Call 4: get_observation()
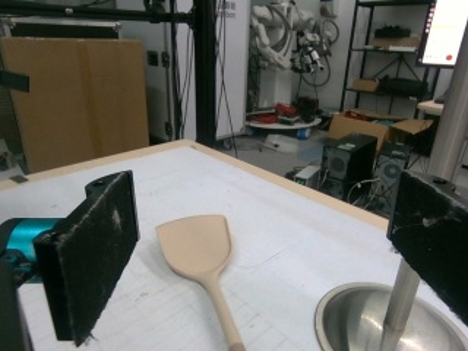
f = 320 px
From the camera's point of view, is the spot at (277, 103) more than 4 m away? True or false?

false

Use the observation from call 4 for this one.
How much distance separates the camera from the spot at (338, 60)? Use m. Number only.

3.37

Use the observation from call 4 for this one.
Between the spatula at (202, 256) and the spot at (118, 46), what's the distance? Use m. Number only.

1.82

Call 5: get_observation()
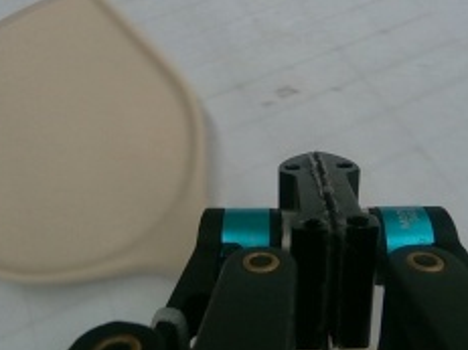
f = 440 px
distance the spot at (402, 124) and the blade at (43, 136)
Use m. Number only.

0.14

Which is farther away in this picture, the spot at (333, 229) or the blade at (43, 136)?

blade at (43, 136)

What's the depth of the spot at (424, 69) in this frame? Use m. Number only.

0.18

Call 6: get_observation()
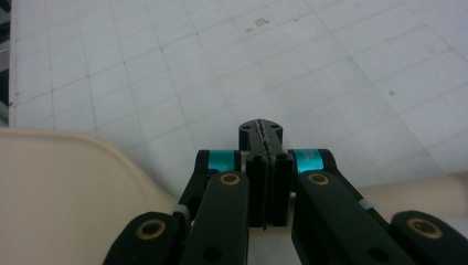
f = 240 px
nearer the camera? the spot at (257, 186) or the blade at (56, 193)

spot at (257, 186)

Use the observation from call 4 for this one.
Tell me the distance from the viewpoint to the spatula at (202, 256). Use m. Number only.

0.41

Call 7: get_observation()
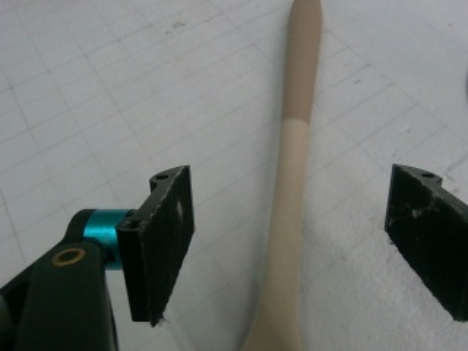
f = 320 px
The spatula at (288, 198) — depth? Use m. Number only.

0.15

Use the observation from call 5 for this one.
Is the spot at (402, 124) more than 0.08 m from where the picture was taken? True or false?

true

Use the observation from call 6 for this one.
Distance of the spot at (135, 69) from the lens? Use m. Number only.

0.14

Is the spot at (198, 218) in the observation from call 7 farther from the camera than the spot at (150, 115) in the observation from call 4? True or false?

false

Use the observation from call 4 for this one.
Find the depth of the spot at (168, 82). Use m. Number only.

2.18

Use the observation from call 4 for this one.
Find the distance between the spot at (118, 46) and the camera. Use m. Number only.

1.86

